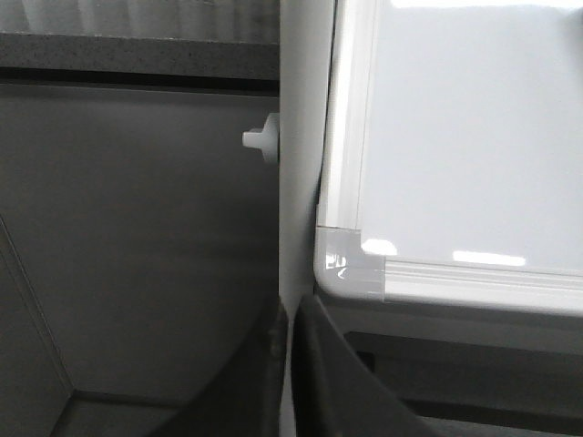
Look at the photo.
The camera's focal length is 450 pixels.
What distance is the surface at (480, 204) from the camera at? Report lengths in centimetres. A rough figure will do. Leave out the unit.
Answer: 20
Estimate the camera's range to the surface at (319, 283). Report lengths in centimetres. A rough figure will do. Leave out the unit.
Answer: 21
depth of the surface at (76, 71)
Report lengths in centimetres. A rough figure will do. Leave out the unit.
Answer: 54
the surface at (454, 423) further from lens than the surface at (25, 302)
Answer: no
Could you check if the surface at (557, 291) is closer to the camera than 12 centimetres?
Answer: no
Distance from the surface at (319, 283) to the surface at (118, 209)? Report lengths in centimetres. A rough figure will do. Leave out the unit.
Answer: 53
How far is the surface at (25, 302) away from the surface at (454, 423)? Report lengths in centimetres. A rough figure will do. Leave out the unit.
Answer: 74
